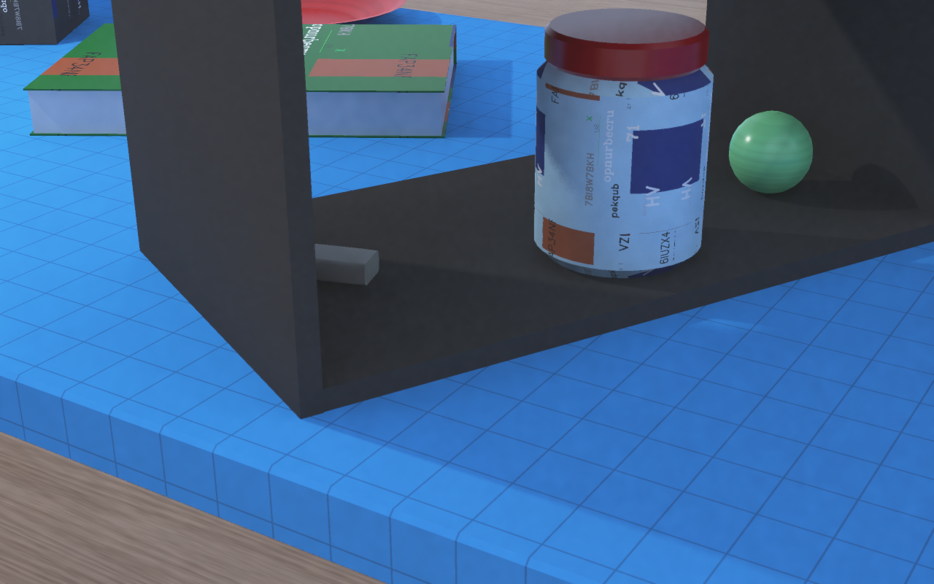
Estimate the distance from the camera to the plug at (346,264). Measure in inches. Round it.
21
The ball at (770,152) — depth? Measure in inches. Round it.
25
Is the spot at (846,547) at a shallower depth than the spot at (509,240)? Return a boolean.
true
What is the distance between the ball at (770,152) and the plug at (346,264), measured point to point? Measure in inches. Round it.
8
